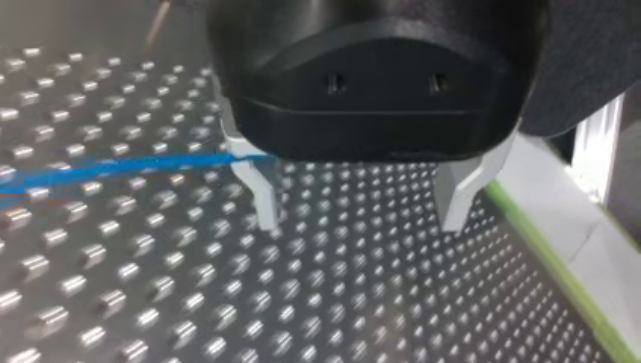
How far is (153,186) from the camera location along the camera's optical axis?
0.209m

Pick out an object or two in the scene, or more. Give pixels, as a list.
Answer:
- cable [114,171]

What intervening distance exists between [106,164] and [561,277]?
0.422 metres

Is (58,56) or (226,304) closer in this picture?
(226,304)

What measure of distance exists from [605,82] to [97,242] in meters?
0.716

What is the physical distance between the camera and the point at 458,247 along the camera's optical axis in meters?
0.357

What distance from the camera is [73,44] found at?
23.5 centimetres

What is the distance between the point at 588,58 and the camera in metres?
0.652

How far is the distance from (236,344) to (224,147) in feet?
0.373

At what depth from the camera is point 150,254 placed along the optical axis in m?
0.186

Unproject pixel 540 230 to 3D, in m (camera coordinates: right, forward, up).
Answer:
(0.236, 0.506, -0.038)

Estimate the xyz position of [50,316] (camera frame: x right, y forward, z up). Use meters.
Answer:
(-0.089, 0.149, -0.039)

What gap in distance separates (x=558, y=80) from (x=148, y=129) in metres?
0.654

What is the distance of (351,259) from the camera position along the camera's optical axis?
0.266 metres

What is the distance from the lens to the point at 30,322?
145 millimetres

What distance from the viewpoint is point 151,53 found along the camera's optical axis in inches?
10.65

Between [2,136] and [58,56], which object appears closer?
[2,136]

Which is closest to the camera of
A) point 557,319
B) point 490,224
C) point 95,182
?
point 95,182
